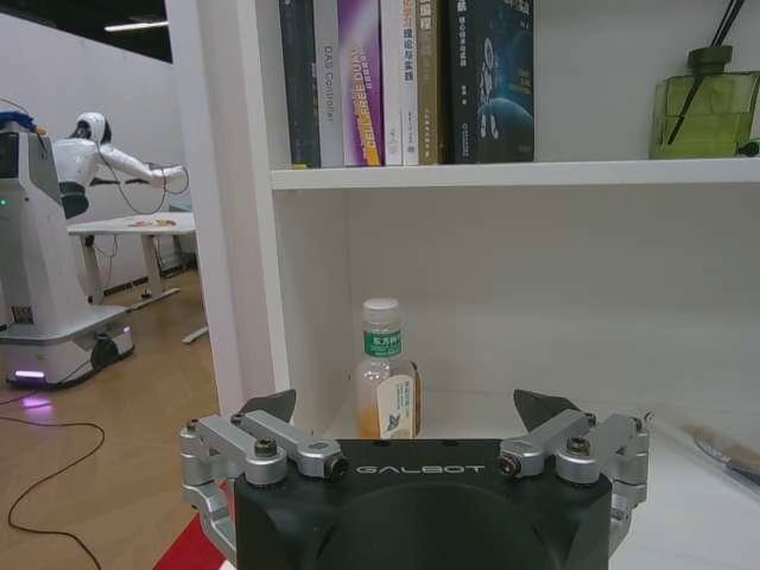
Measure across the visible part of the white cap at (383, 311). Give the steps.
True size ≈ 3.9 cm
Edge pixels: (362, 311), (399, 311)
Size in pixels = 399 - 362 = 37 px
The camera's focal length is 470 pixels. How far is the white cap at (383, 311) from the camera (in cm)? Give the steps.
Depth = focal length · true size / size in pixels = 470 · 3.9 / 37 = 49.5 cm
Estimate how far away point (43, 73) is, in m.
3.552
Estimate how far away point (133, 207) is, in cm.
411.1
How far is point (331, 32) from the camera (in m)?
0.471
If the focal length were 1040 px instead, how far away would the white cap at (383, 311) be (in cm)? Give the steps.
Depth = focal length · true size / size in pixels = 1040 · 3.9 / 37 = 109.6 cm
